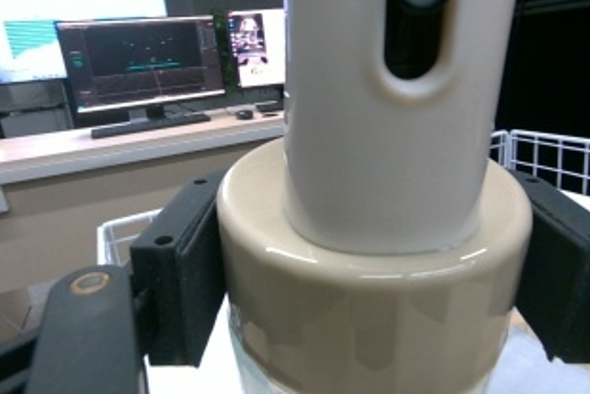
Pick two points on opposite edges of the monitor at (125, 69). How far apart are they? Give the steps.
True span: about 55.8 cm
Edges: (69, 72), (219, 66)
Span in pixels = sqrt((219 - 69)^2 + (72 - 66)^2) = 150 px
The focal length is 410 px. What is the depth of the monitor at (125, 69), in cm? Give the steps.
Depth = focal length * true span / span in pixels = 410 * 55.8 / 150 = 152.5 cm
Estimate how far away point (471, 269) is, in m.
0.063
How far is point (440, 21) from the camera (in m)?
0.053
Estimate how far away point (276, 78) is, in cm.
182.7
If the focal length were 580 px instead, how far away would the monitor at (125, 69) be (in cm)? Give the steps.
Depth = focal length * true span / span in pixels = 580 * 55.8 / 150 = 215.8 cm
